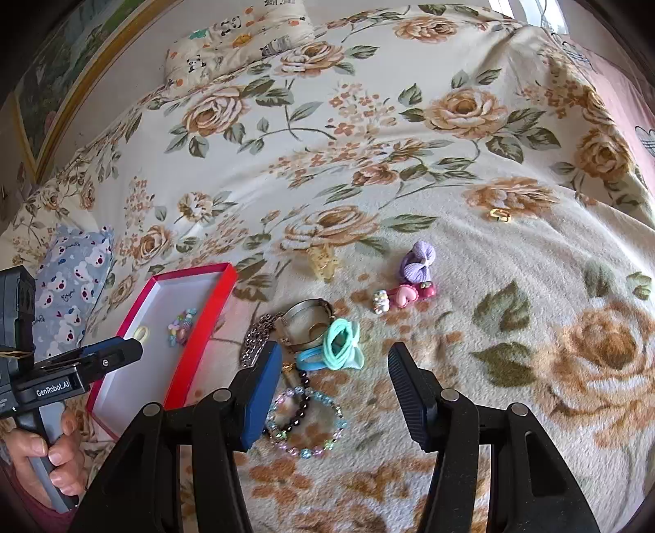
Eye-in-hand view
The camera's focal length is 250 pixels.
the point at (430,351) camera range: 18 cm.
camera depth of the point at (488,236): 24 cm.
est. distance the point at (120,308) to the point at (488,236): 73 cm.
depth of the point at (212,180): 53 cm.
